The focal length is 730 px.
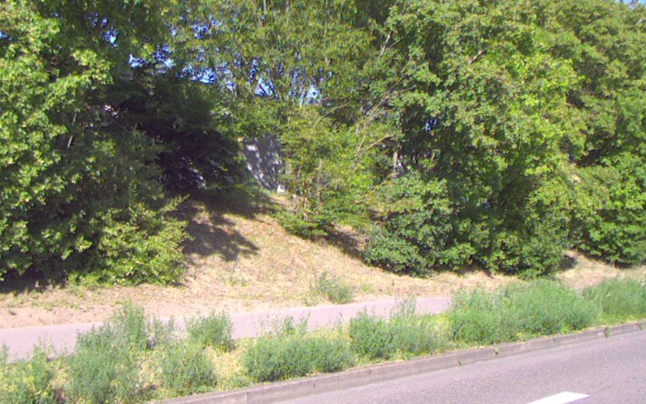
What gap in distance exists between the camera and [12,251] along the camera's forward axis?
10.2 metres

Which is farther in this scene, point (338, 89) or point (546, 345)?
point (338, 89)

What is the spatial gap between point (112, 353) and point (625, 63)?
90.6 ft

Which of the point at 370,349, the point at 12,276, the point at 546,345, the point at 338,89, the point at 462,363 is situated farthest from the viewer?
the point at 338,89

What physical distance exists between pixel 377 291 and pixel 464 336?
18.5ft

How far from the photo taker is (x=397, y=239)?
1887cm

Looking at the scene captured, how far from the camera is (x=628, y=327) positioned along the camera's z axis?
1488 cm

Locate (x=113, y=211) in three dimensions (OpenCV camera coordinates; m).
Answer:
(-3.62, 0.16, 12.26)

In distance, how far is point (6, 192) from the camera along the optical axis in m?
9.77

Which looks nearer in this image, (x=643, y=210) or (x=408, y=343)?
(x=408, y=343)

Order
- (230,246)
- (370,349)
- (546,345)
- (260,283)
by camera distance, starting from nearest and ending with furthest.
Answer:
1. (370,349)
2. (546,345)
3. (260,283)
4. (230,246)

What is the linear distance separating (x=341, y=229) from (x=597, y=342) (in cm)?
766

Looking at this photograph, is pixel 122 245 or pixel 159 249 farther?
pixel 159 249

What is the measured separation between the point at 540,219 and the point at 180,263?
12.9 meters

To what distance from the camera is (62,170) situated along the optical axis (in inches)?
420

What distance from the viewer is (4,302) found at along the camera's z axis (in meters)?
9.86

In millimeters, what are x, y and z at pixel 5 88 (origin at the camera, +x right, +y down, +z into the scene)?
(-4645, -1635, 10158)

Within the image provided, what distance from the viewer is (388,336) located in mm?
9018

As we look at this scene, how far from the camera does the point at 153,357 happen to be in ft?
25.1

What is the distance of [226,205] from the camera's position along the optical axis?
18734 millimetres

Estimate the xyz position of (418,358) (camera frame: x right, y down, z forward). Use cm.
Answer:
(114, 185, 932)

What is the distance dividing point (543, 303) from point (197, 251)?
21.6 ft

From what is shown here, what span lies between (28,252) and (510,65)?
459 inches
